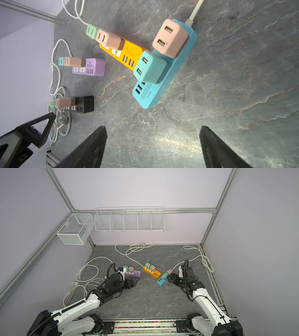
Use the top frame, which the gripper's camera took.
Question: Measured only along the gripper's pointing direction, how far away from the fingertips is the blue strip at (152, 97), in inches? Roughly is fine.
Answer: 4 inches

